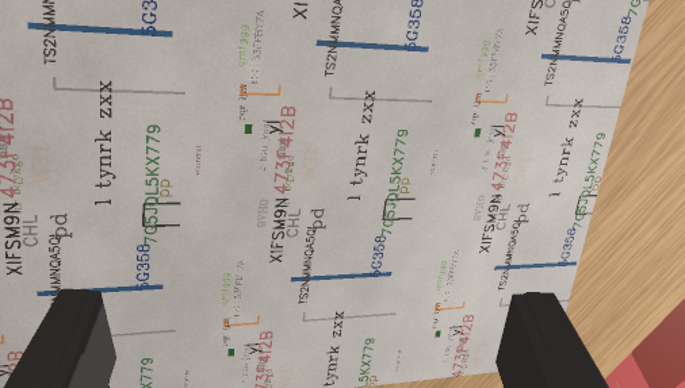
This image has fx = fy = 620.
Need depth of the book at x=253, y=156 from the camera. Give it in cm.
Close to 19 centimeters.
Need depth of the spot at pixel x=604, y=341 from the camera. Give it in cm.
Close to 33 centimeters.
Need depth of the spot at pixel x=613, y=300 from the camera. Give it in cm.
Close to 32 centimeters.
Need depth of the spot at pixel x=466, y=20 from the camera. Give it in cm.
Close to 20 centimeters.
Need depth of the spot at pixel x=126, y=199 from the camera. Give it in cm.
Close to 18 centimeters.
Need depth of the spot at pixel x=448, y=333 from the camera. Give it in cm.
Close to 24 centimeters.
